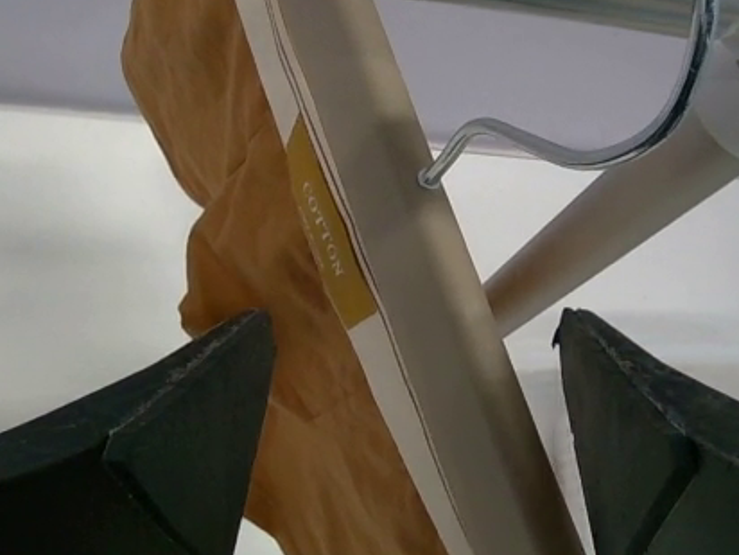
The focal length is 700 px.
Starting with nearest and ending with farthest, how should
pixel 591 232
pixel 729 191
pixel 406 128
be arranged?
pixel 406 128 → pixel 591 232 → pixel 729 191

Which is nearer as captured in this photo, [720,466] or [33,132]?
[720,466]

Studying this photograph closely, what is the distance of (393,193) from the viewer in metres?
0.129

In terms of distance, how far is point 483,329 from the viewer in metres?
0.125

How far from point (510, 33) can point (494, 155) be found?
0.157 m

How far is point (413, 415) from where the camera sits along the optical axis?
136 mm

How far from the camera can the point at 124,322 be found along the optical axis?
19.28 inches

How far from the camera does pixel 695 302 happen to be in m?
0.630

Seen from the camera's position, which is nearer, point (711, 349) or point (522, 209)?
point (711, 349)

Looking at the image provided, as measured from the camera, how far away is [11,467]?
2.92 inches

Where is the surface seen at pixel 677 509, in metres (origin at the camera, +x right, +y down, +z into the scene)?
(0.035, 0.026, 0.078)

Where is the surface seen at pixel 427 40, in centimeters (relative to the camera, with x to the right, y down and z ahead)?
(4.0, -16.3, 47.3)

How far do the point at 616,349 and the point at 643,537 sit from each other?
0.107ft

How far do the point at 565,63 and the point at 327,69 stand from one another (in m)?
0.421

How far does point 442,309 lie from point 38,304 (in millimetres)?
420

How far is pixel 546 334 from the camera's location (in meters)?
0.575

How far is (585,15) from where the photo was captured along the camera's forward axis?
0.261 feet

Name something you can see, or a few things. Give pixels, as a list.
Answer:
- orange-brown soft cloth underwear [336, 532]
- pale wooden hanger [434, 471]
